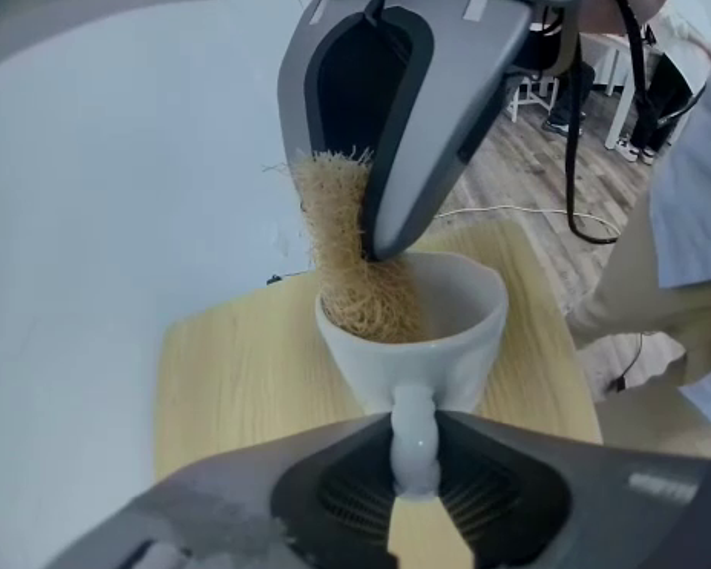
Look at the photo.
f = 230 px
**Question:** depth from camera for pixel (265, 413)
Measure in cm. Format: JSON
**Answer:** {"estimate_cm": 23.7}

**Question:** Report the point-to-point distance between pixel (281, 378) and the tan coarse-fibre scrubber at (348, 266). Measure in cm. Format: JSON
**Answer:** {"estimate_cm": 20.8}

**Question:** Between the tan coarse-fibre scrubber at (348, 266) and pixel (461, 203), which is nearer the lens? Format: JSON
**Answer:** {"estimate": "tan coarse-fibre scrubber at (348, 266)"}

**Question:** is pixel (336, 105) behind pixel (527, 424) depth-wise
Format: JSON
**Answer:** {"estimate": false}

